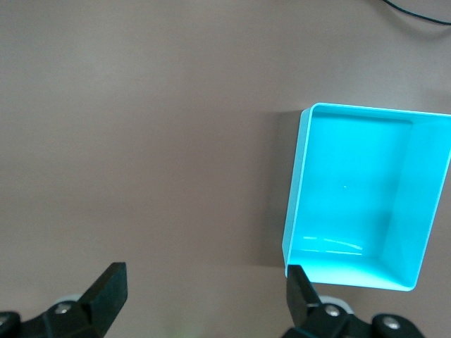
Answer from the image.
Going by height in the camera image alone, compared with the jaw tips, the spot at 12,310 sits lower.
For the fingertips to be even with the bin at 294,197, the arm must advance 339mm.
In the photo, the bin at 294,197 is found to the right of the gripper.
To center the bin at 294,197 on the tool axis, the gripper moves 140mm right and 31mm down.
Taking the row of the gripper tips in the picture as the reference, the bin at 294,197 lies above it.
